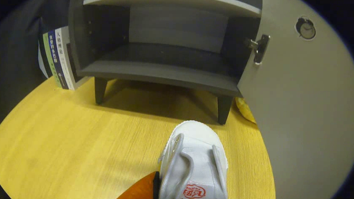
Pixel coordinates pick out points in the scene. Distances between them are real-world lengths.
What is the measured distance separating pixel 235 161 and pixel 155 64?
267mm

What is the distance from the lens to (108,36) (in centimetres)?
30.2

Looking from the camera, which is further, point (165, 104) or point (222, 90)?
point (165, 104)

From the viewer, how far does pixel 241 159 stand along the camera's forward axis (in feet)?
0.768

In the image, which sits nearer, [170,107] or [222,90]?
[222,90]

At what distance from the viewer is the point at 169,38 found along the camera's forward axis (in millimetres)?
411

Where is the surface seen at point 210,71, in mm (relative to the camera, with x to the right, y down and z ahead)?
(64, -64, 260)

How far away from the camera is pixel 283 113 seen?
0.346 feet

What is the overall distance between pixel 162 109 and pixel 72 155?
0.237 metres

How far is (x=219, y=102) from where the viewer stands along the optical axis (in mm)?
291

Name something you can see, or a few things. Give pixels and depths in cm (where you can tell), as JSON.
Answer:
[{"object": "round fitting", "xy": [306, 28]}, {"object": "grey shoe cabinet", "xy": [166, 39], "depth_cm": 41.4}, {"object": "white shoe", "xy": [196, 165]}, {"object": "yellow wooden table", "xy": [70, 148], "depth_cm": 20.3}, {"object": "metal hinge", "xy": [259, 48], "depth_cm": 15.5}]

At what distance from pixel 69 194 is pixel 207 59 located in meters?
0.443

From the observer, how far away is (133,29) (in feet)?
1.305

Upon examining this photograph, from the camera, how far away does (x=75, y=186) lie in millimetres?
139

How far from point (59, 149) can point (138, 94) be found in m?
0.259

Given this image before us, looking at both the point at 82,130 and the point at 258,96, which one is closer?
the point at 258,96

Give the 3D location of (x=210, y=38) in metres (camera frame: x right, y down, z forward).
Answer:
(0.111, -0.230, 0.399)

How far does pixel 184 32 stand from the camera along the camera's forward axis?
0.397m
